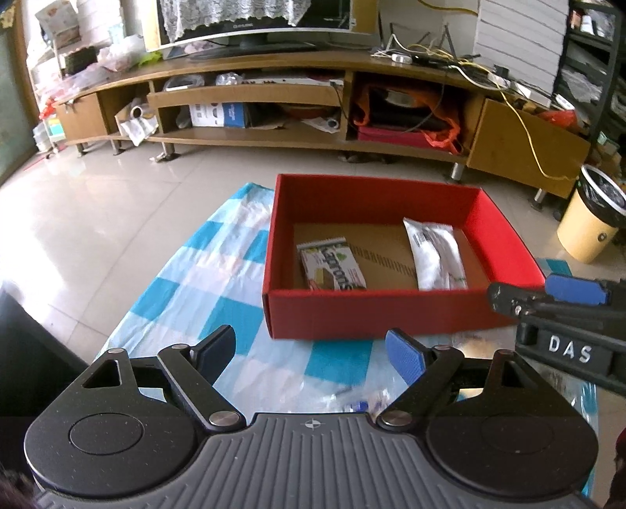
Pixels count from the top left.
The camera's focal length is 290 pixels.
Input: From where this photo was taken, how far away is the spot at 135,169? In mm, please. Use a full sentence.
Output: The distance between the lens and the spot at 135,169 is 1022 mm.
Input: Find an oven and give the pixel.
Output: I don't see the oven anywhere in the frame.
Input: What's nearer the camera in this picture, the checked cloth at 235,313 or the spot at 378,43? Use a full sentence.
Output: Looking at the checked cloth at 235,313 and the spot at 378,43, the camera sits closer to the checked cloth at 235,313.
